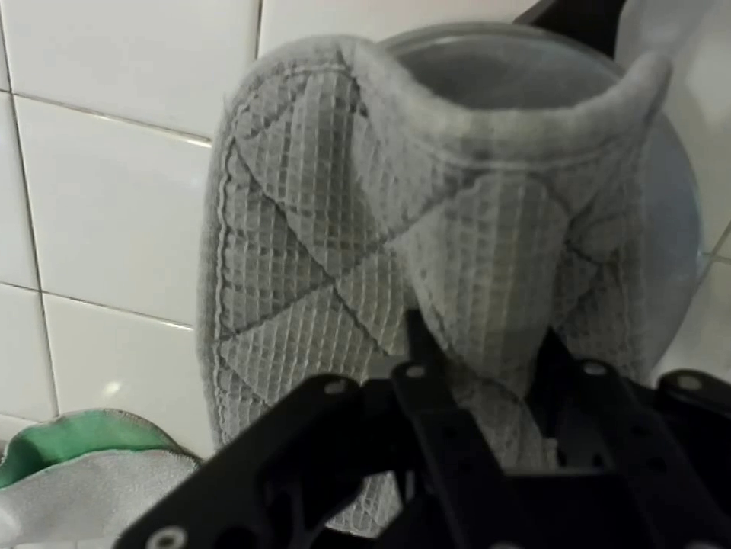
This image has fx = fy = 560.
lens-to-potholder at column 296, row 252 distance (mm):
158
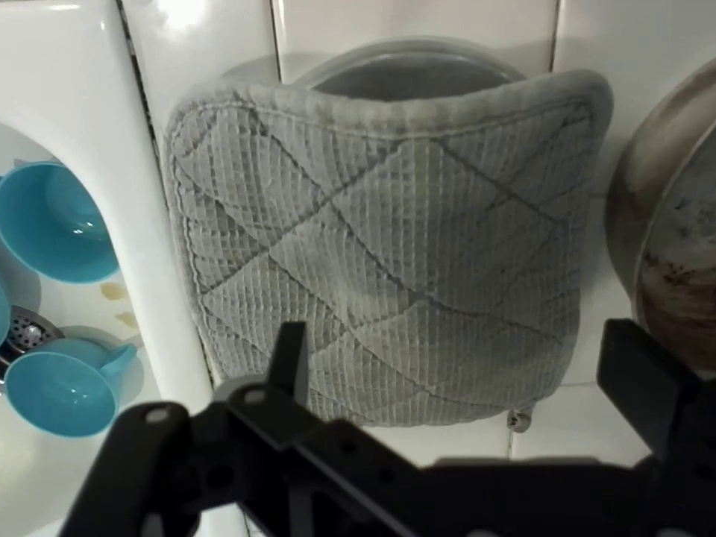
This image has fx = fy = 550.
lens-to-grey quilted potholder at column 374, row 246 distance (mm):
182
